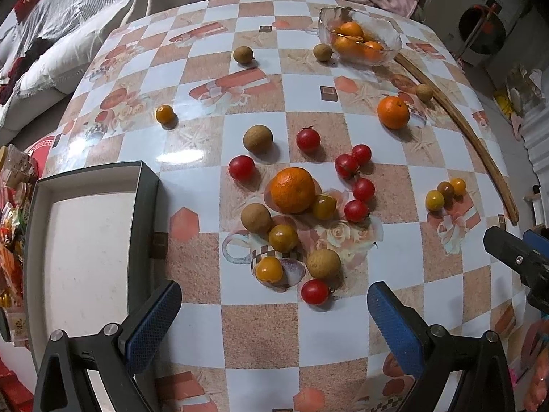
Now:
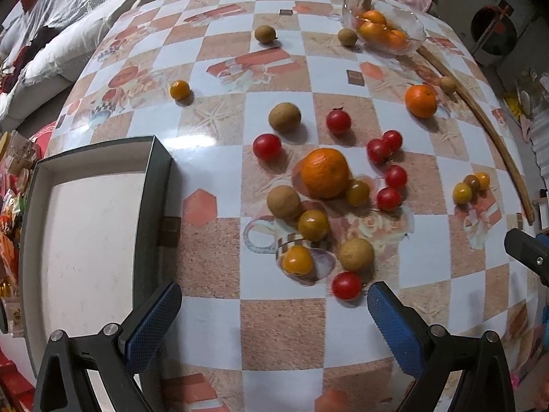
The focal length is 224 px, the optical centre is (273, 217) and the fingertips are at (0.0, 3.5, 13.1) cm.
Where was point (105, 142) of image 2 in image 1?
[99, 165]
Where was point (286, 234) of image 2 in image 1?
[259, 246]
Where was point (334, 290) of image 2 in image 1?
[303, 296]
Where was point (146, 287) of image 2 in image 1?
[140, 295]
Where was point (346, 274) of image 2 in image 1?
[314, 282]
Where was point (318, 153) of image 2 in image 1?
[284, 174]
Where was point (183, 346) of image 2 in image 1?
[173, 347]
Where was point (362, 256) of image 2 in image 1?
[327, 265]
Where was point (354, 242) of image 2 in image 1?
[320, 253]
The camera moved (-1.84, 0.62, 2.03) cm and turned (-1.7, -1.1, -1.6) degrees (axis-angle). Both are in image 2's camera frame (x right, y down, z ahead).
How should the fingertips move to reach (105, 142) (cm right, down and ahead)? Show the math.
Match in image 1: (99, 165)
Lens distortion: too large to triangulate
Depth ≈ 15.2 cm
Right of the camera ≈ -15.2 cm
Down from the camera ≈ -6.8 cm
From the fingertips = (right, down, depth) - fingertips = (-15.2, -6.8, 15.2) - (0.0, 3.5, 13.1) = (-15.2, -10.3, 2.1) cm
Is that point where the fingertips would close? no
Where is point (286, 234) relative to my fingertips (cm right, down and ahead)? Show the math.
Match in image 1: (259, 246)
Lens distortion: small
Without the rotation = (259, 246) rotated by (1.7, 1.1, 1.6) degrees = (263, 239)
Disparity in x = 263 - 286 = -23 px
Pixels from centre = 263 - 273 = -10 px
Depth = (focal length · move right - pixels from centre · move ahead) / disparity = (224 · (-1.84) - (-10) · 2.03) / (-23) = (-412.16 - (-20.3)) / (-23) = -391.86 / (-23) = 17.0 cm
Right of the camera = (x - centre x) · depth / focal length = (286 - 273) · 17.0 / 224 = 1.0 cm
Down from the camera = (y - centre y) · depth / focal length = (234 - 217) · 17.0 / 224 = 1.3 cm
From the fingertips = (right, down, depth) - fingertips = (1.0, 1.3, 17.0) - (0.0, 3.5, 13.1) = (1.0, -2.2, 3.9) cm
Is that point where the fingertips would close? no
